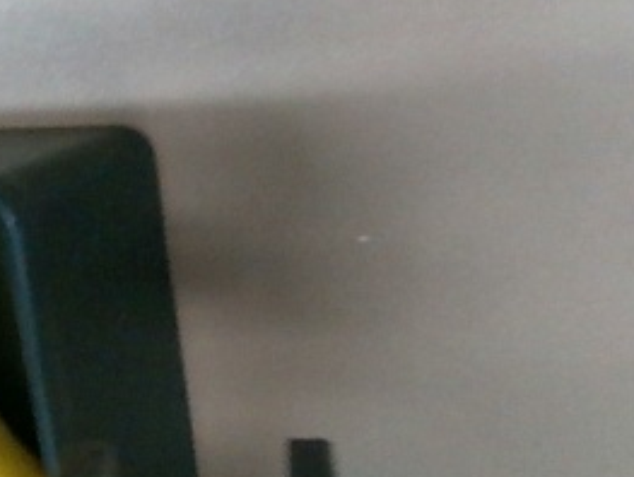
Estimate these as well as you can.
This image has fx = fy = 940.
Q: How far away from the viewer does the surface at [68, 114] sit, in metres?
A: Around 0.336 metres
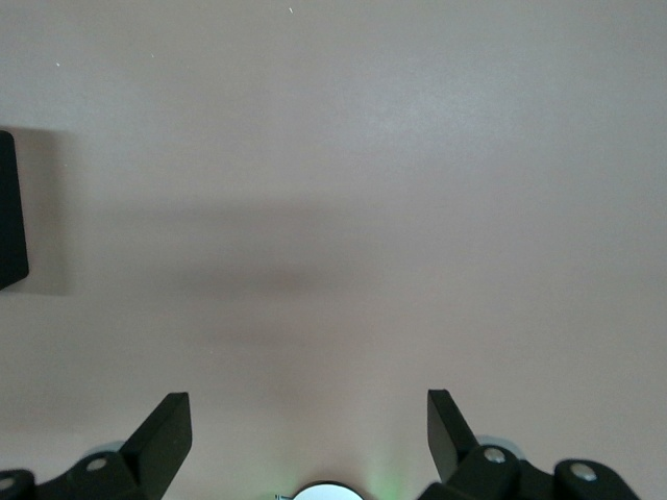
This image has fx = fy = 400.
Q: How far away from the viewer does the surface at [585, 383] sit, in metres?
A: Around 0.622 metres
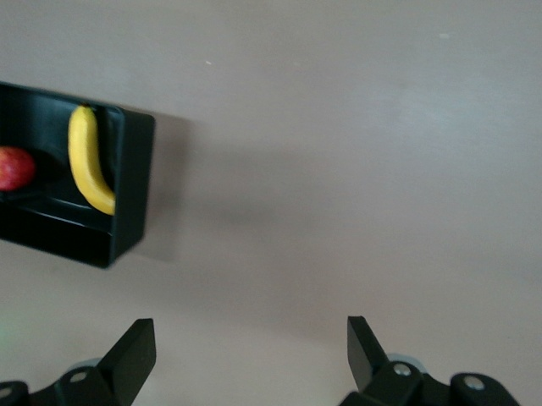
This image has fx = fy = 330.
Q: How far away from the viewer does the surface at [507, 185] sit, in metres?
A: Around 0.453 metres
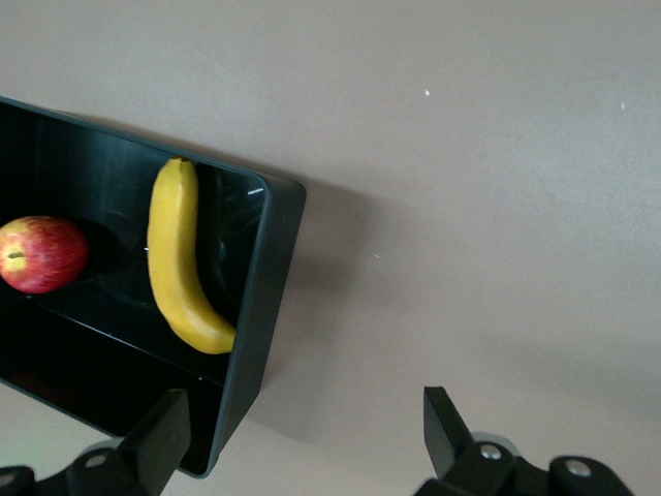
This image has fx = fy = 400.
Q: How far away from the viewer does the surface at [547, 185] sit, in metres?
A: Around 0.297 metres
